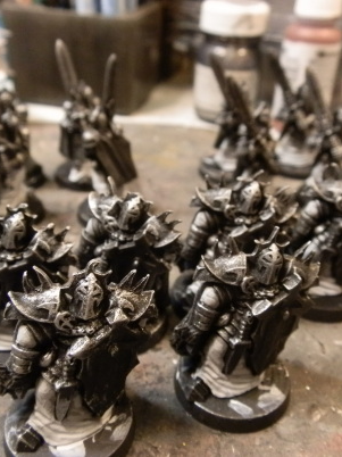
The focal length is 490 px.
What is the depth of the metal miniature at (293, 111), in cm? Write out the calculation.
Edges: (275, 57), (284, 175)
Physical size ≈ 4.3 cm
Apparent size = sqrt((284 - 275)^2 + (175 - 57)^2) = 118 px
Depth = focal length * physical size / apparent size = 490 * 4.3 / 118 = 17.9 cm
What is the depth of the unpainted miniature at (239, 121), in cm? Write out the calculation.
Edges: (219, 60), (207, 181)
Physical size ≈ 4.1 cm
Apparent size = sqrt((219 - 207)^2 + (181 - 60)^2) = 122 px
Depth = focal length * physical size / apparent size = 490 * 4.1 / 122 = 16.5 cm
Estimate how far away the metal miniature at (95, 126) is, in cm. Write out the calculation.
Edges: (62, 40), (64, 186)
Physical size ≈ 4.7 cm
Apparent size = sqrt((64 - 62)^2 + (186 - 40)^2) = 146 px
Depth = focal length * physical size / apparent size = 490 * 4.7 / 146 = 15.8 cm
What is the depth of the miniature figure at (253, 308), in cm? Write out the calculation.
Edges: (271, 236), (201, 400)
Physical size ≈ 3.4 cm
Apparent size = sqrt((271 - 201)^2 + (400 - 236)^2) = 178 px
Depth = focal length * physical size / apparent size = 490 * 3.4 / 178 = 9.4 cm
